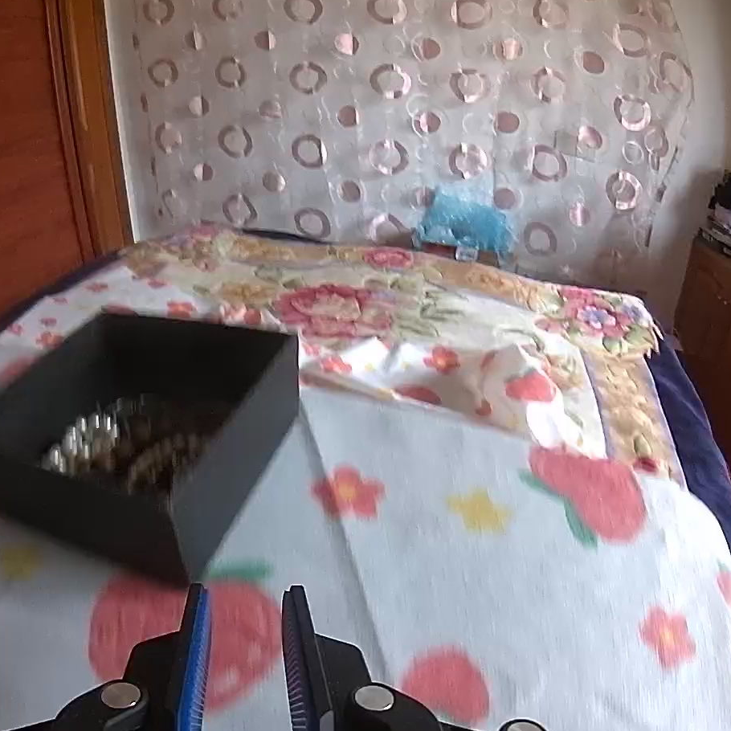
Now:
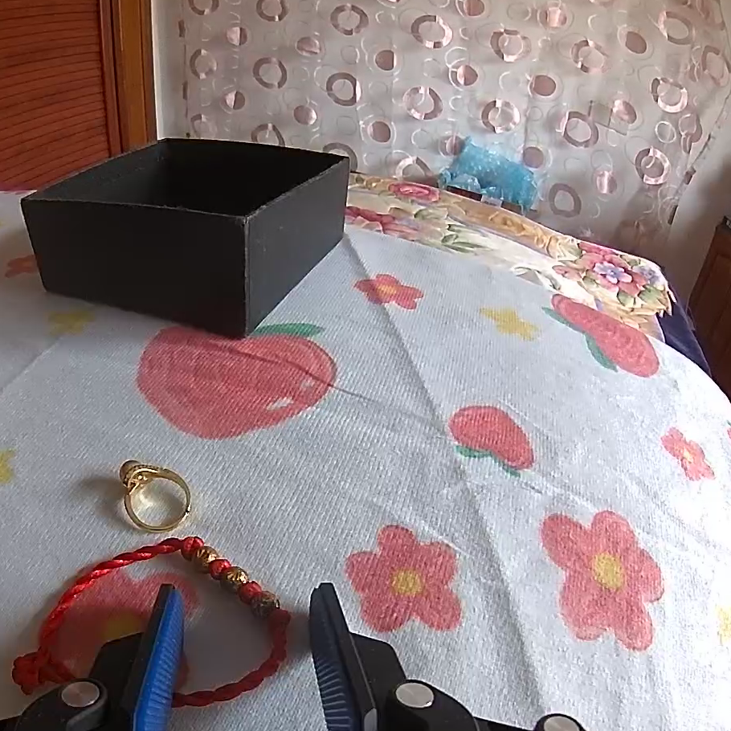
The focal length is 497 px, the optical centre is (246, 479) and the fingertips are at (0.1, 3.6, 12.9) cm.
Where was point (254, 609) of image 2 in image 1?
out of view
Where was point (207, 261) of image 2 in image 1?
[140, 535]
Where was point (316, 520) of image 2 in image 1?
out of view
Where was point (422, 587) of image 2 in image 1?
out of view
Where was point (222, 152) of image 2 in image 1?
[163, 327]
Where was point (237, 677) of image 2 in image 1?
out of view
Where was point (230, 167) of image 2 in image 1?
[172, 351]
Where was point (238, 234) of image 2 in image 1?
[165, 519]
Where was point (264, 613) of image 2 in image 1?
out of view
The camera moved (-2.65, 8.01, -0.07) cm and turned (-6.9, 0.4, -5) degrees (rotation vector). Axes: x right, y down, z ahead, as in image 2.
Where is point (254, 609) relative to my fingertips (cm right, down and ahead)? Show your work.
In image 1: out of view, so can't triangulate
Depth by eye ≈ 12.9 cm
Right of the camera = (x − centre x) × depth ÷ focal length = (254 − 246) × 12.9 ÷ 497 = 0.2 cm
Down from the camera = (y − centre y) × depth ÷ focal length = (609 − 479) × 12.9 ÷ 497 = 3.4 cm
Offset = (right, down, depth) − fingertips = (0.2, 3.4, 12.9) − (0.1, 3.6, 12.9) = (0.1, -0.2, 0.0) cm
Between the fingers? yes
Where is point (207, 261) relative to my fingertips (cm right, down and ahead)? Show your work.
In image 1: (140, 535)
Lens distortion: too large to triangulate
Depth by eye ≈ 18.2 cm
Right of the camera ≈ -1.5 cm
Down from the camera ≈ -8.6 cm
Offset = (right, down, depth) − fingertips = (-1.5, -8.6, 18.2) − (0.1, 3.6, 12.9) = (-1.6, -12.2, 5.3) cm
Between the fingers? no
